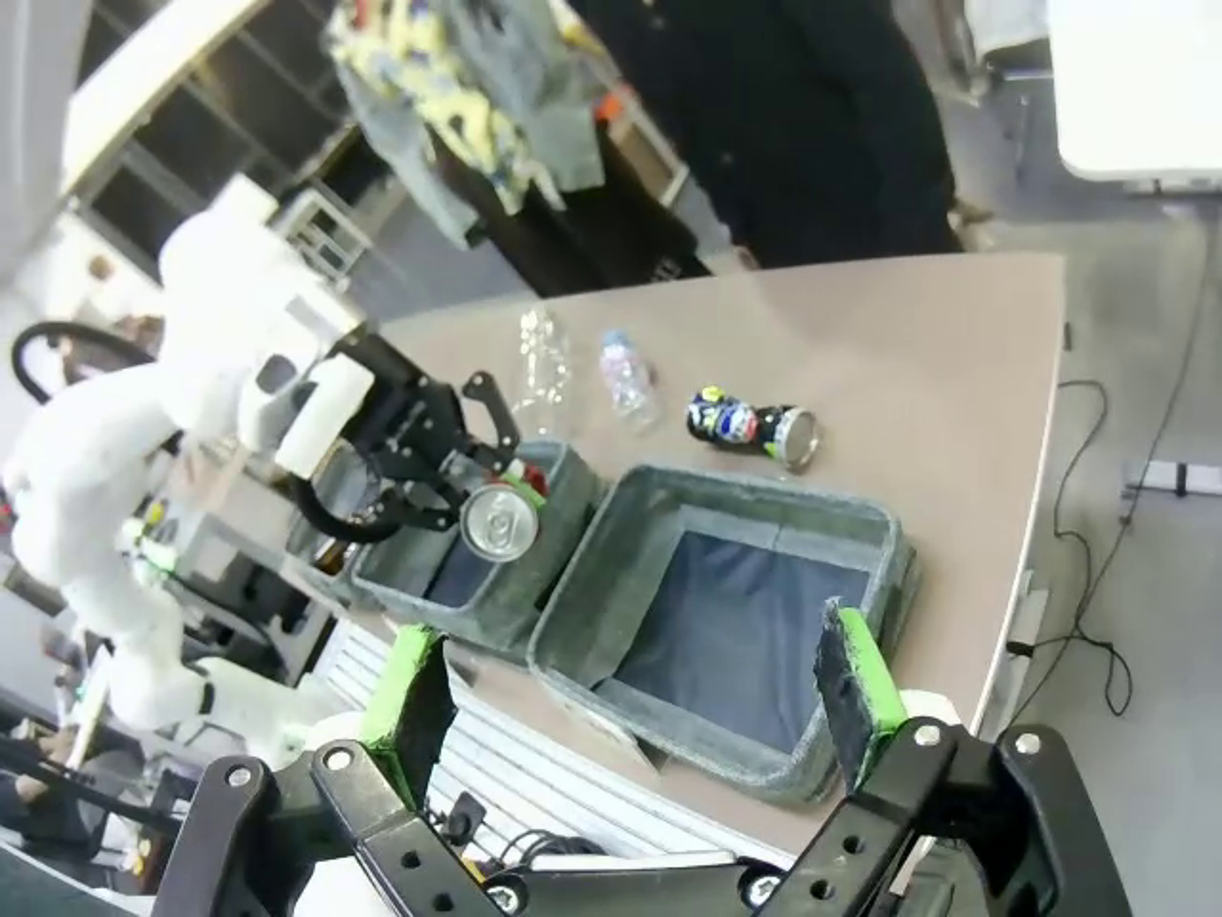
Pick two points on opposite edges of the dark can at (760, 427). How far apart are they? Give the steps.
Actual size ≈ 13.3 cm
Opposite edges: (690, 406), (816, 445)
Apparent size = √((816 − 690)² + (445 − 406)²) = 132 px
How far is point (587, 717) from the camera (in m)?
0.59
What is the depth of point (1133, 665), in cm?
103.1
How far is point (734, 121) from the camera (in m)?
0.78
